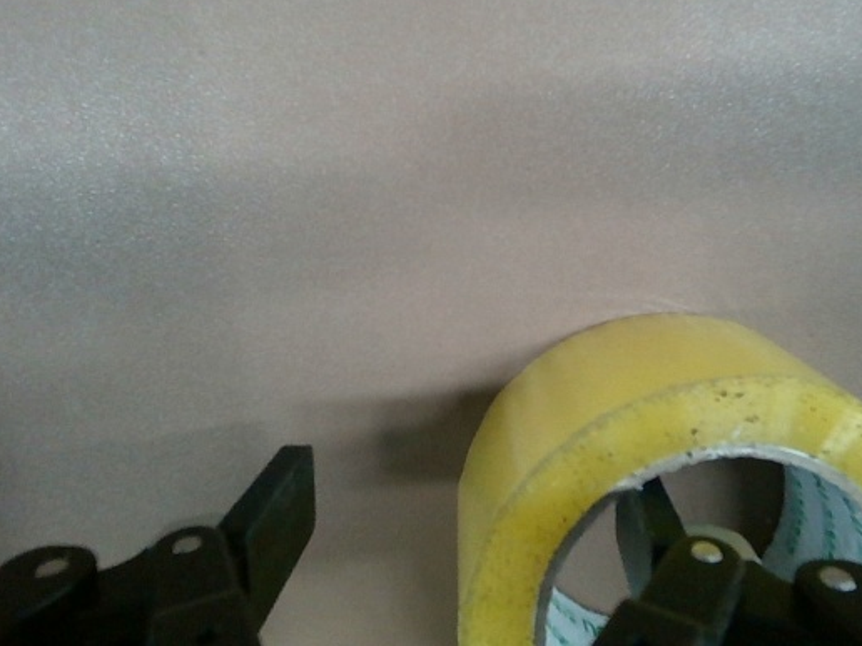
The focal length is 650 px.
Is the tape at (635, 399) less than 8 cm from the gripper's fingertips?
Yep
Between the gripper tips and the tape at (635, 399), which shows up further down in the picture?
The gripper tips
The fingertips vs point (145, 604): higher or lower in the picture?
Higher
